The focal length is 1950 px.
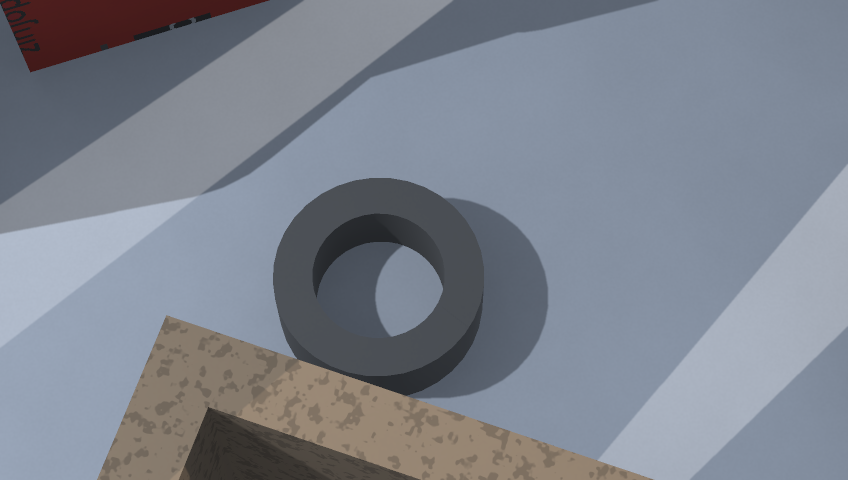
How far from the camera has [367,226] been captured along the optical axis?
1.585ft

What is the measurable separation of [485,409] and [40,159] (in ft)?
0.434

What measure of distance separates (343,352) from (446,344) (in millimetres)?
25

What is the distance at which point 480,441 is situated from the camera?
0.351m

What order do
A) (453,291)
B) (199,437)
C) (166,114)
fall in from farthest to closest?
(166,114) > (453,291) > (199,437)

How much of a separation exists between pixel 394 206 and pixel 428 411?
0.130 metres

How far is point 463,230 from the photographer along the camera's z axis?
47.4 cm

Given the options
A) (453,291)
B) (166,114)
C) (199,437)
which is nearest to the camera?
(199,437)

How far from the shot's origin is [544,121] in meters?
0.506

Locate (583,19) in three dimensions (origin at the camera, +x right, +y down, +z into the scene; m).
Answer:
(0.042, -0.058, 0.516)

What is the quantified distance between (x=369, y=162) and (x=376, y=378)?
66mm

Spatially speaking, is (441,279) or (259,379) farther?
(441,279)

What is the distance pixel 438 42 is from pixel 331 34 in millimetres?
28

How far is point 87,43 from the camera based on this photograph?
0.507m

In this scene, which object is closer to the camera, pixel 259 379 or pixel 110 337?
pixel 259 379

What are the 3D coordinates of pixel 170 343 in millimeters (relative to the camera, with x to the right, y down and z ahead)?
(-47, 19, 358)

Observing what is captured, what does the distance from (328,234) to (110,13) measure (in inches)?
3.27

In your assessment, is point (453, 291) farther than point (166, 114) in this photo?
No

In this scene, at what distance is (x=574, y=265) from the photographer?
0.491 metres

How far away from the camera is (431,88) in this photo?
0.509 meters

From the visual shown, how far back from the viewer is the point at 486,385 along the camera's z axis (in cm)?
48.0

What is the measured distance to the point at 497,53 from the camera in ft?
1.682

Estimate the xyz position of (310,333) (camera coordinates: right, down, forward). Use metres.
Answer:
(-0.027, 0.022, 0.465)
